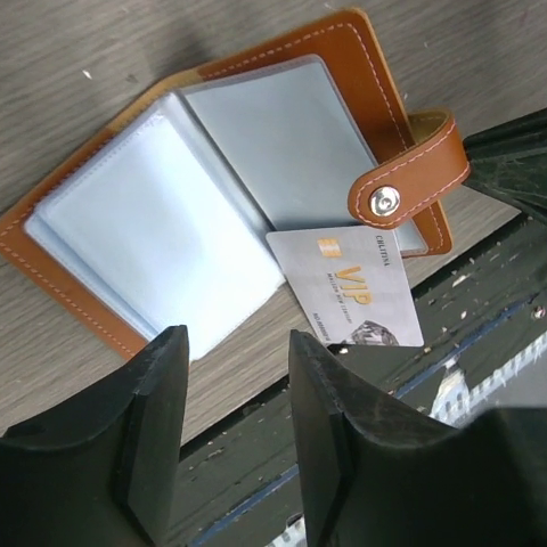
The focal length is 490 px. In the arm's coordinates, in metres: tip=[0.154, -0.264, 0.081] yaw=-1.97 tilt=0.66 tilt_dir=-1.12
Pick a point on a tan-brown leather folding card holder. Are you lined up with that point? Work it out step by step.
Tan-brown leather folding card holder: at (270, 143)
Where the gripper would land if it went straight down: (170, 272)
Gap right in the image: about 0.029 m
Gap up in the image: about 0.051 m
Image right, in the arm's axes = (cos(yaw), sin(yaw)) = (cos(-1.97), sin(-1.97)) = (-0.389, -0.921)
Image up, in the arm's axes = (-sin(yaw), cos(yaw)) = (0.921, -0.389)
Move = gap right * image right + gap up * image up = 0.029 * (-0.389, -0.921) + 0.051 * (0.921, -0.389) = (0.036, -0.047) m
New position = tip + move = (0.154, -0.264) + (0.036, -0.047) = (0.190, -0.311) m
Distance to move = sqrt(0.036^2 + (-0.047)^2) = 0.059 m
Lined up (within 0.02 m)? 0.059 >= 0.02, so no
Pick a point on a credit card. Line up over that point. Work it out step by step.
Credit card: at (340, 262)
Where the gripper would land if it went straight down: (170, 272)
Gap right in the image: about 0.062 m
Gap up in the image: about 0.003 m
Image right, in the arm's axes = (cos(yaw), sin(yaw)) = (cos(-1.97), sin(-1.97)) = (-0.389, -0.921)
Image up, in the arm's axes = (-sin(yaw), cos(yaw)) = (0.921, -0.389)
Move = gap right * image right + gap up * image up = 0.062 * (-0.389, -0.921) + 0.003 * (0.921, -0.389) = (-0.021, -0.058) m
New position = tip + move = (0.154, -0.264) + (-0.021, -0.058) = (0.133, -0.322) m
Distance to move = sqrt((-0.021)^2 + (-0.058)^2) = 0.062 m
Lined up before moving (within 0.02 m)? 0.062 >= 0.02, so no
